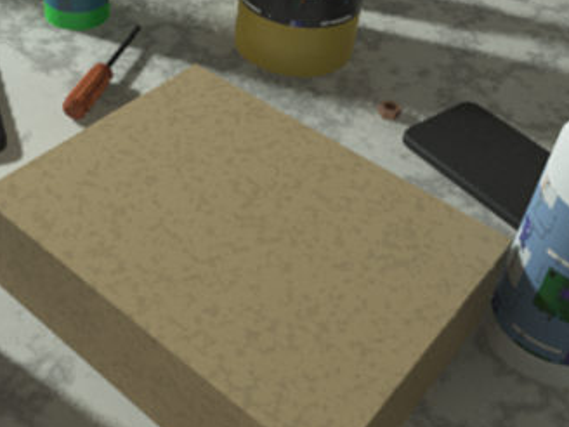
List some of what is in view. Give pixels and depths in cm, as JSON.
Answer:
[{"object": "box", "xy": [245, 285], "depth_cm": 33.2}]

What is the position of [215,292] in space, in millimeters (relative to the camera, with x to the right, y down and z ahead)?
(-29, 31, 328)

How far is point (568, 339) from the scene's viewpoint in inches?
14.58

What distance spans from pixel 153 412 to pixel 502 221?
232 millimetres

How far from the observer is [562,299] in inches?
14.03

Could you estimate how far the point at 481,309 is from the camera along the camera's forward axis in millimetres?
396

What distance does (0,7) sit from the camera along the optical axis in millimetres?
566

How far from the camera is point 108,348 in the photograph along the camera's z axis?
34.2 cm

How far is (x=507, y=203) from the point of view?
1.531 ft

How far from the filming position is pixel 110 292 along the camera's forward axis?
32.1cm

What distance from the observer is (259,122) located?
0.41 meters

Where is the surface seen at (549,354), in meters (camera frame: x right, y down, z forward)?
(0.118, 0.062, 0.380)
